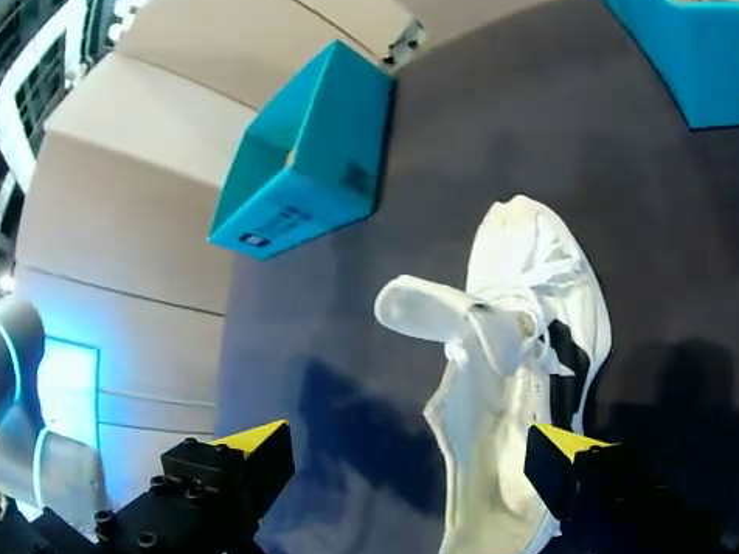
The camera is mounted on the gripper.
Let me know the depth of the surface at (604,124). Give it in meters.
0.237 m
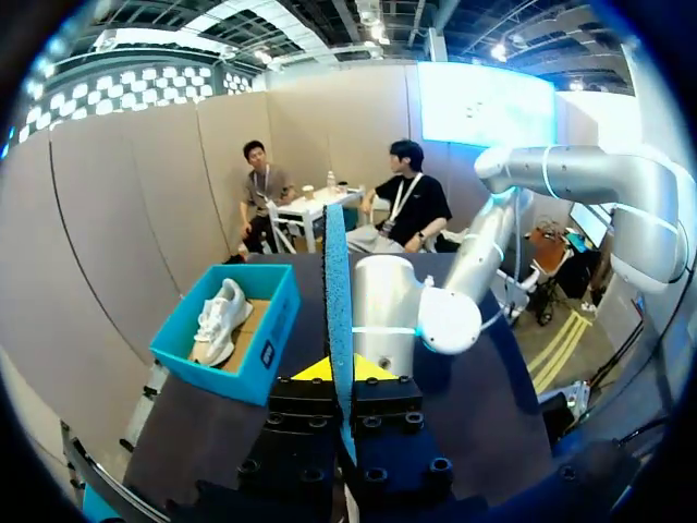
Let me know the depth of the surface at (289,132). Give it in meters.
2.000 m
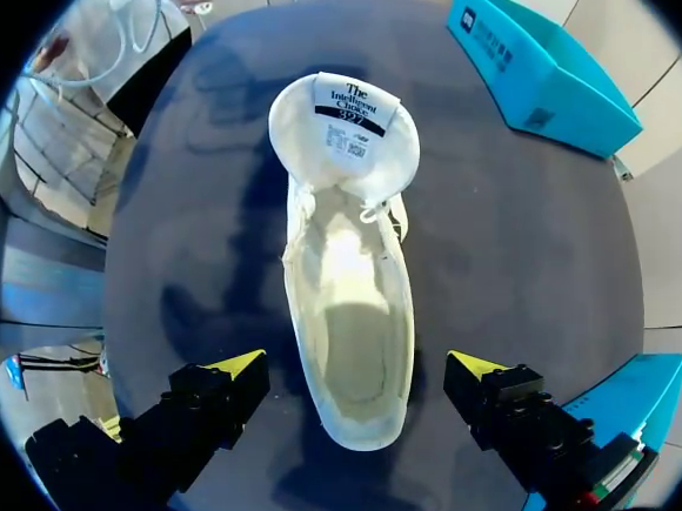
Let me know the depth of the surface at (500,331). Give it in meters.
0.215 m
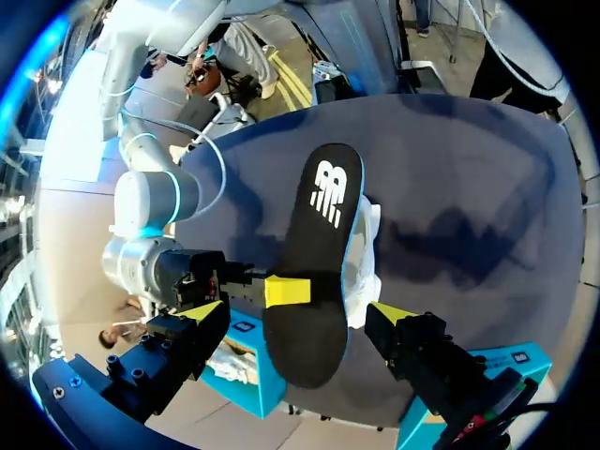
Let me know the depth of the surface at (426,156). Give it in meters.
0.359 m
